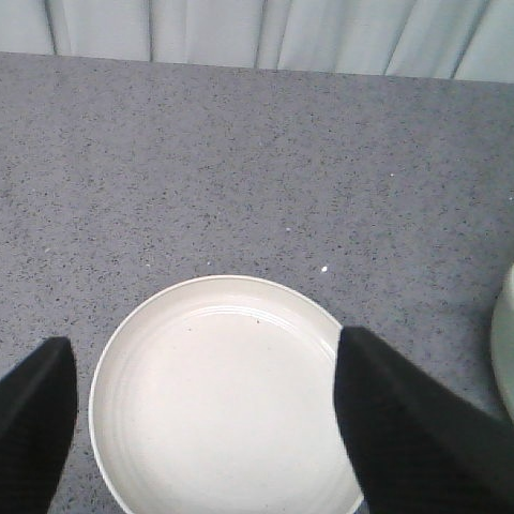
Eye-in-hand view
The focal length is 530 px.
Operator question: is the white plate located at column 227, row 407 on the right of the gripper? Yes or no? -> Yes
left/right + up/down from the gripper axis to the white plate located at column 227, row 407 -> 1.9 cm to the right, 17.8 cm down
